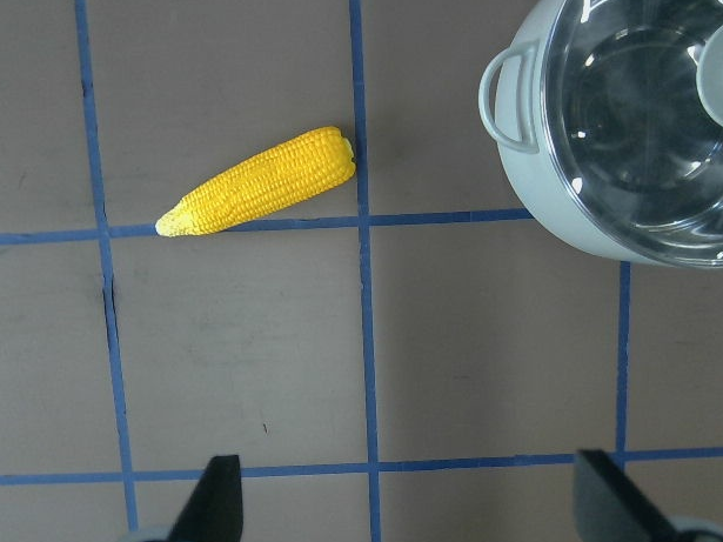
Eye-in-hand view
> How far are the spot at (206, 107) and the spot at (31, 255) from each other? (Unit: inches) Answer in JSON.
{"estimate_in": 8.4}
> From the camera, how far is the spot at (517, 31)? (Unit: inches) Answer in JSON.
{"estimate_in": 18.5}
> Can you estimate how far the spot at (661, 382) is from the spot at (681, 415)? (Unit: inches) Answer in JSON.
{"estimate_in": 1.6}
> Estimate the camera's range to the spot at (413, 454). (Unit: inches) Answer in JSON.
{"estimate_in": 20.9}
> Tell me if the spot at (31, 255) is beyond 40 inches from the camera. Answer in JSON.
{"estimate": false}
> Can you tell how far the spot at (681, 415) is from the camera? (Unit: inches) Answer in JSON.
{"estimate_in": 20.6}
